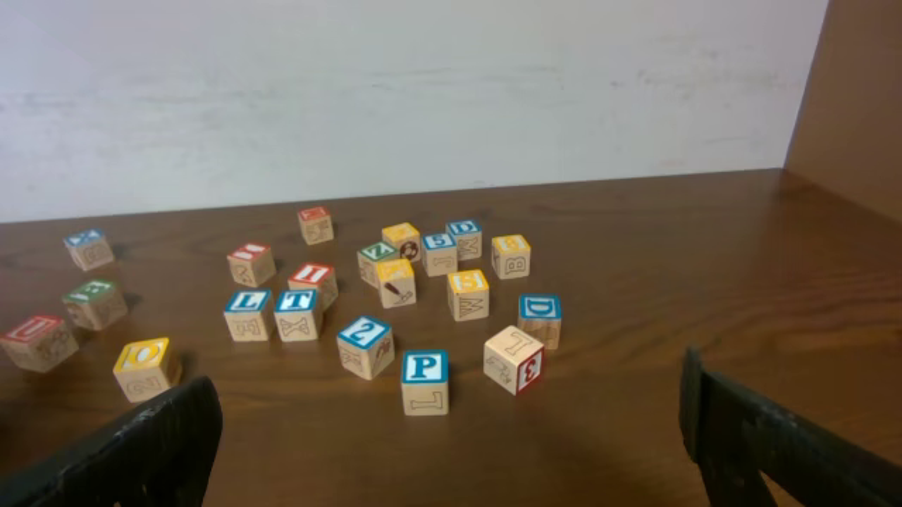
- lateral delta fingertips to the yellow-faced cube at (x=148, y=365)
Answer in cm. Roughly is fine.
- Roughly 20 cm left for the yellow-faced cube at (x=148, y=365).
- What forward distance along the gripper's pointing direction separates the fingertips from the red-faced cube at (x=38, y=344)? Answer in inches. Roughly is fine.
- 8 in in the pointing direction.
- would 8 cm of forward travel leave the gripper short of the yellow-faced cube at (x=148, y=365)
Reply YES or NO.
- YES
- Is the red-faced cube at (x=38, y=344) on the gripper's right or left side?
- Going by the photo, left.
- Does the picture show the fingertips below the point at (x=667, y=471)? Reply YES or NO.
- NO.
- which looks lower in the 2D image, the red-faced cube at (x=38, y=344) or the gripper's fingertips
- In the 2D image, the gripper's fingertips appear lower than the red-faced cube at (x=38, y=344).
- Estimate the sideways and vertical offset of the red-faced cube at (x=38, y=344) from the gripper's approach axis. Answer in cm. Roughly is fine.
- To line the gripper up with the red-faced cube at (x=38, y=344) in its own frame, it should move 31 cm left and 13 cm down.
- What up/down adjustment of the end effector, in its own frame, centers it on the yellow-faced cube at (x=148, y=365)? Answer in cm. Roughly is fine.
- In the gripper's own frame, the vertical correction needed to align with the yellow-faced cube at (x=148, y=365) is 13 cm down.
